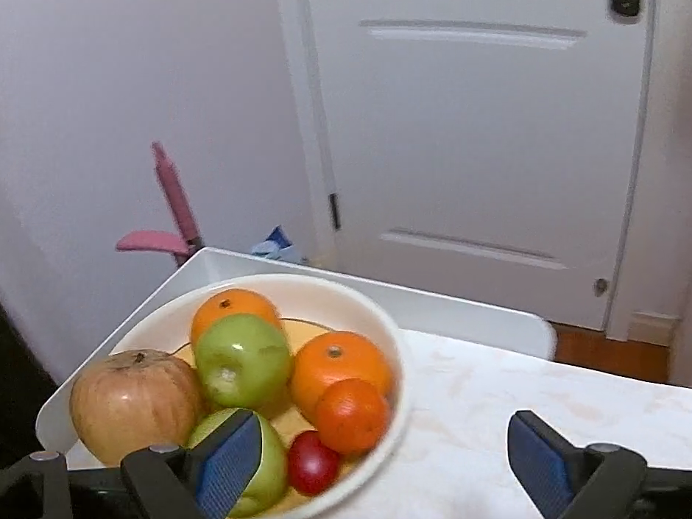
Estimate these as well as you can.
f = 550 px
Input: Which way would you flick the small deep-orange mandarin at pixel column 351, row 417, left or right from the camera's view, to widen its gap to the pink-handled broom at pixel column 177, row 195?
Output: right
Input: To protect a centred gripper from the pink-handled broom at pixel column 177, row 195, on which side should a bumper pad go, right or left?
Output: left
